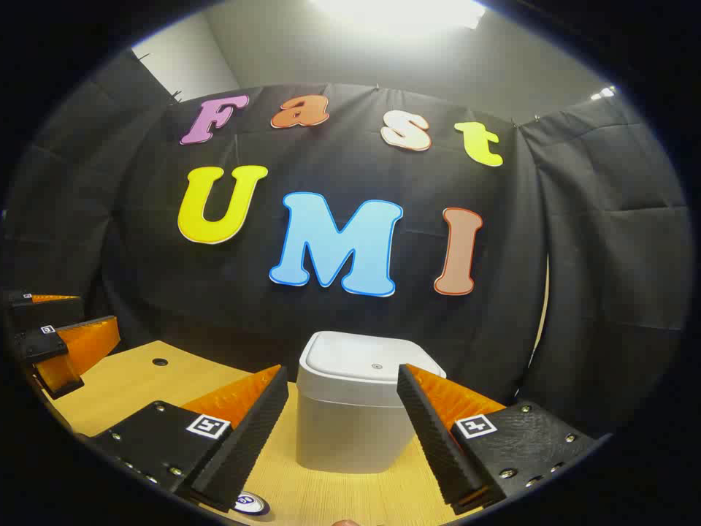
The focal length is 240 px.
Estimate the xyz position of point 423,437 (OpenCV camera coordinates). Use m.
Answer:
(0.036, 0.094, 0.076)

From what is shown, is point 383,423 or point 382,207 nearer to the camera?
point 383,423

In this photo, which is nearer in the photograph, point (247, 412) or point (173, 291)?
point (247, 412)

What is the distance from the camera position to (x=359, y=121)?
0.68 meters

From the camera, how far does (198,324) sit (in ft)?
2.03

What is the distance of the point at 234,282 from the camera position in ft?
2.04

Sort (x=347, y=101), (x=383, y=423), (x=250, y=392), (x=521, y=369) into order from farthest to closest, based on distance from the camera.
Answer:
(x=347, y=101) > (x=521, y=369) > (x=383, y=423) > (x=250, y=392)

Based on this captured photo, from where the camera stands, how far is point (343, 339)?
0.40m

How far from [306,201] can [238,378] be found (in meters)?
0.64

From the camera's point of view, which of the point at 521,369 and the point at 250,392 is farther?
the point at 521,369

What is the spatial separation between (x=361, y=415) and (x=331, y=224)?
52.1 cm

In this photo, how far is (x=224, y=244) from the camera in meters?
0.62

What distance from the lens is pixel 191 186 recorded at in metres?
0.61

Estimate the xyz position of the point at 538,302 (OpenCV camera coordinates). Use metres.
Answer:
(0.640, 0.145, 0.584)

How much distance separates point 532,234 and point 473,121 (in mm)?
577

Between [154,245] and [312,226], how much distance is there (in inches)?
23.14

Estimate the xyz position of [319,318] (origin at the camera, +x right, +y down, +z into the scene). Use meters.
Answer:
(-0.086, 0.177, 0.624)

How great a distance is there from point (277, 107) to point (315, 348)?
94.1 centimetres

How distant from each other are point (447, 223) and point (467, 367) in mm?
547

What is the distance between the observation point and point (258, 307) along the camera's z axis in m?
0.62

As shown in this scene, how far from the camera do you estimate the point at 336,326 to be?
2.056 ft

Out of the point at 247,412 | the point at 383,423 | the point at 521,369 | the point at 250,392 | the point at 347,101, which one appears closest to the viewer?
the point at 247,412

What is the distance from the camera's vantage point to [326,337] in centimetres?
39.0
